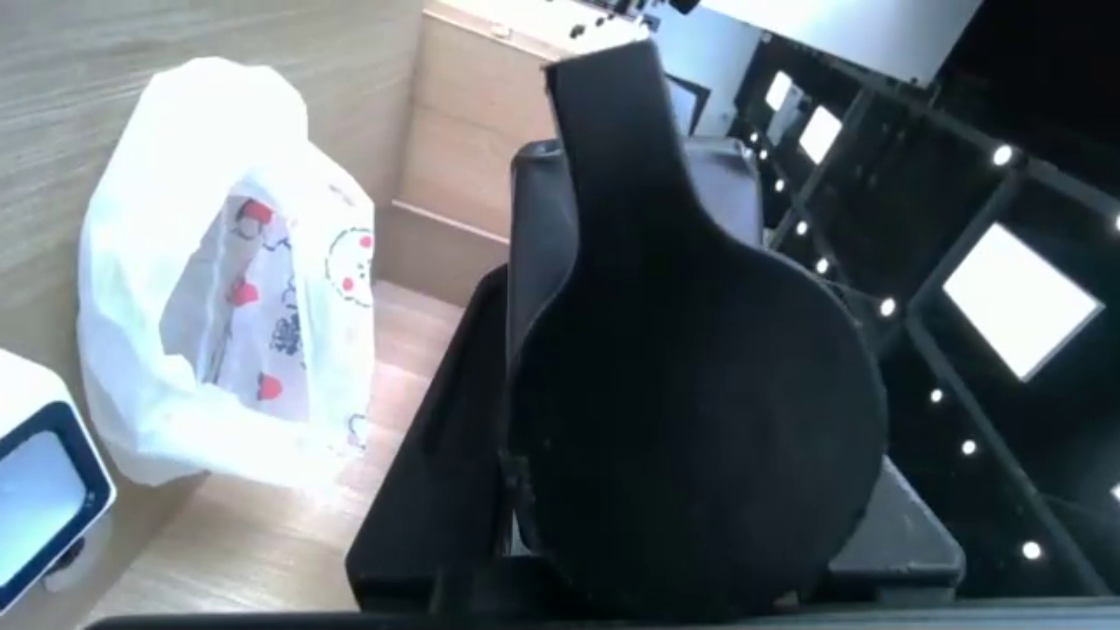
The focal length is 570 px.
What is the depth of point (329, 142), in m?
0.591
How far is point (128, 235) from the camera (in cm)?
32.1
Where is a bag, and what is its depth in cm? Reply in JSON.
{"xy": [228, 254], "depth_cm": 49.5}
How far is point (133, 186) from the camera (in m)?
0.323
